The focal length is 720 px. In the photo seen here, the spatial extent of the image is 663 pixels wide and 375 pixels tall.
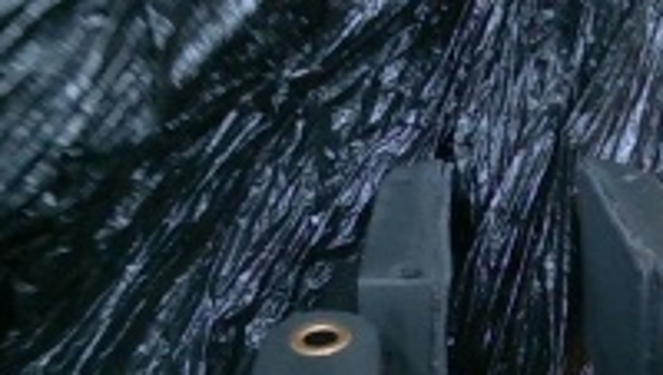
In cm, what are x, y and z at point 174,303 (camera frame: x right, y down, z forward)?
(-2.4, 1.9, 12.2)

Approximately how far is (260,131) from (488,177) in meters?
0.042

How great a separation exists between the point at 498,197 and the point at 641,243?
4.6cm

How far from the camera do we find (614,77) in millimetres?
134

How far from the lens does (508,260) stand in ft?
0.399

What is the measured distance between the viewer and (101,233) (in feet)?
0.403

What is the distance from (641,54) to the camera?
0.136m

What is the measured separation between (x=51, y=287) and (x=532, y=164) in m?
0.081

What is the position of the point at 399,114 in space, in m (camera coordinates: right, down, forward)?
(0.013, -0.014, 0.136)

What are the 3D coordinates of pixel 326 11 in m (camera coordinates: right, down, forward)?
(0.000, -0.034, 0.139)

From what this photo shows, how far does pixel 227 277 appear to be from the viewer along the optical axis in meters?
0.124

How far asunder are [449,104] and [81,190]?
65mm

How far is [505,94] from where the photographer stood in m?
0.134

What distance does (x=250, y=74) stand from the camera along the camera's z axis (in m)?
0.134

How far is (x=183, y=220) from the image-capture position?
12.7 centimetres

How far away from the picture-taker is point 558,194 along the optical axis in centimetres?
12.6
